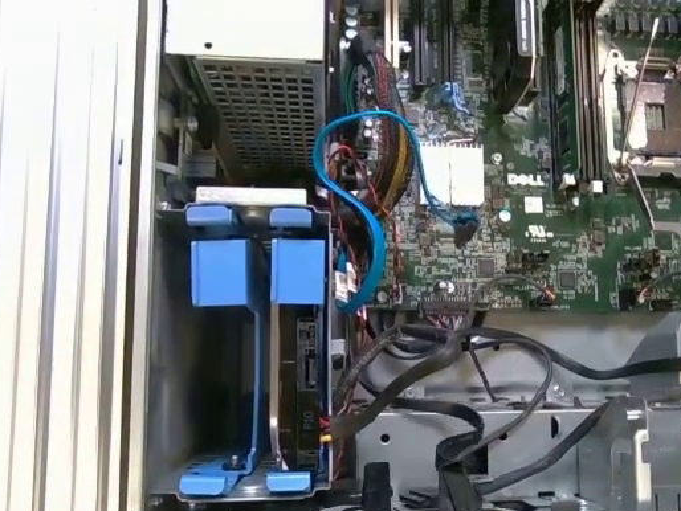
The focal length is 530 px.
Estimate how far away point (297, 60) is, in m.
0.208
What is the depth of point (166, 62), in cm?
20.7
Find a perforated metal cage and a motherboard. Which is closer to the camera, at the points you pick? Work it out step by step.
Perforated metal cage: pixel (270, 102), depth ≈ 23.9 cm
Motherboard: pixel (612, 178), depth ≈ 37.2 cm
Depths: 23.9 < 37.2
Closer to the camera: perforated metal cage
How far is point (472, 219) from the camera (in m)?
0.356
